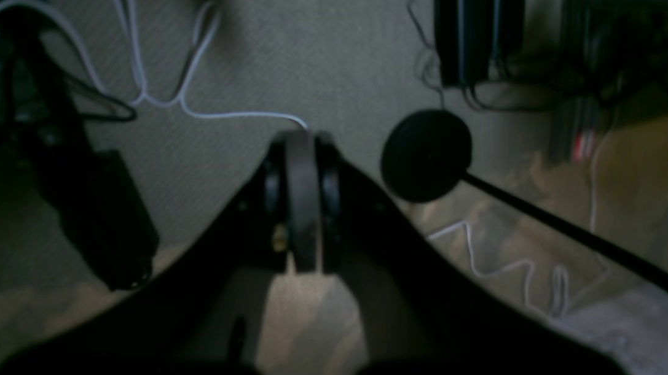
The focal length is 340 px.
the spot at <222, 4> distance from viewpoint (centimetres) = 24.8
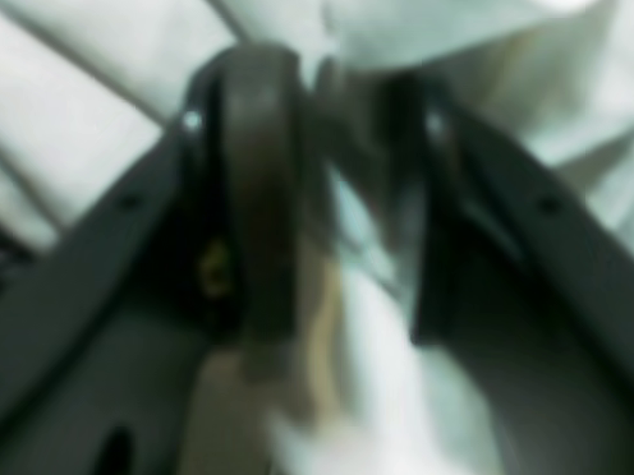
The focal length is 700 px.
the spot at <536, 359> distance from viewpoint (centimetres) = 7.6
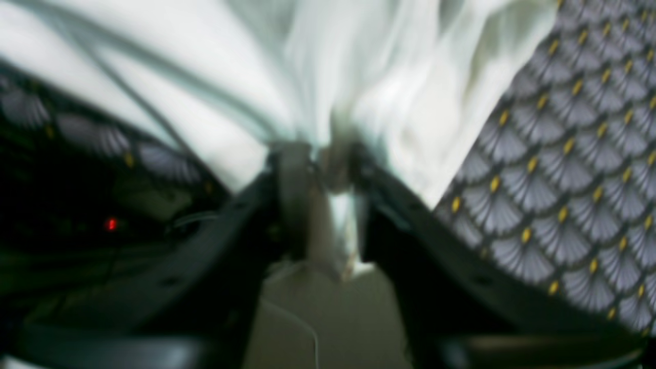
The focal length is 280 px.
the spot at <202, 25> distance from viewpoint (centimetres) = 10.9
